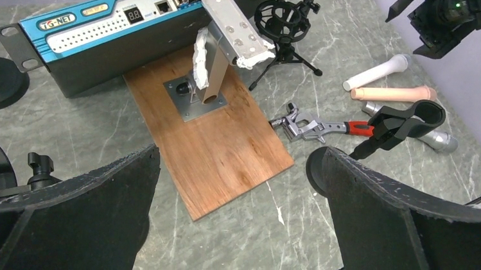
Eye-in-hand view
Q1. How much further along its pointing direction must the tool tip go to reach the level of the black tripod stand located at [272, 26]? Report lengths in metres.
A1. 0.335 metres

Q2. State the lateral offset of the black tripod stand located at [272, 26] with respect to the gripper tips. Report lengths in metres.
A2. right by 0.037 metres

